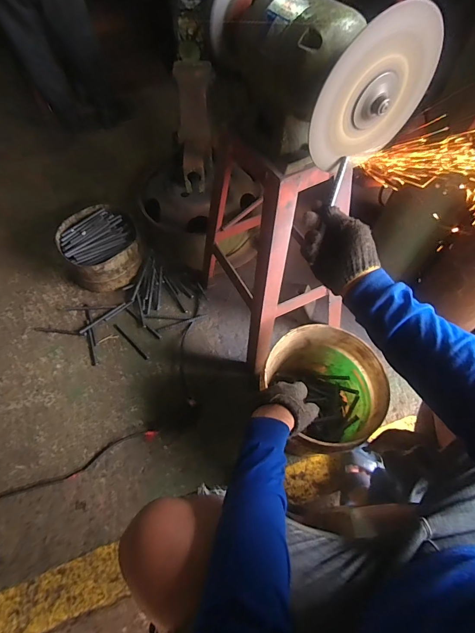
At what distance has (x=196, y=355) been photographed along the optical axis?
1150mm

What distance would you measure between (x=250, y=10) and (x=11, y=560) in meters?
1.333

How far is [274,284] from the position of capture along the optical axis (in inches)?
32.07

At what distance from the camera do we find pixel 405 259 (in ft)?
3.568

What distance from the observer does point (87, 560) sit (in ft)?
2.855

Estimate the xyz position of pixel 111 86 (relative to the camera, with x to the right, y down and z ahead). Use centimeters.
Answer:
(-70.9, -129.8, 174.5)

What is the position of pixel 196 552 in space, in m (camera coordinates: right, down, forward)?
(-0.052, 0.292, 0.436)

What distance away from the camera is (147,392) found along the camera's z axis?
1084 millimetres

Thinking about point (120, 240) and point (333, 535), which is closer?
point (333, 535)

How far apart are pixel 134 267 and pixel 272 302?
0.636 m

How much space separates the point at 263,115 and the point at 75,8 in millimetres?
1596

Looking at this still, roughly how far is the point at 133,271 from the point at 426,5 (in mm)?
1103

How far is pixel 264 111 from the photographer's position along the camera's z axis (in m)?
0.616

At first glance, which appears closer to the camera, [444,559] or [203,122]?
[444,559]

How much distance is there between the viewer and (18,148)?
1.744 m

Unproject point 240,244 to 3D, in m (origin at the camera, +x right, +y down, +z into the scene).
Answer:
(0.009, -0.289, 1.286)

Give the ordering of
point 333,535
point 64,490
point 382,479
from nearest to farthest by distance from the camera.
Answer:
point 333,535
point 382,479
point 64,490

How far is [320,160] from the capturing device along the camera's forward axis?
0.502 metres

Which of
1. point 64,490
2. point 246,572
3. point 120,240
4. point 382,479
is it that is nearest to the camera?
point 246,572

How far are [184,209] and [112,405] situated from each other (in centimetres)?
71.9

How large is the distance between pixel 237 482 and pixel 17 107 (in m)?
2.442

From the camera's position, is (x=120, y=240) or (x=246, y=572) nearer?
(x=246, y=572)

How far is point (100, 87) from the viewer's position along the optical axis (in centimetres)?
171.9
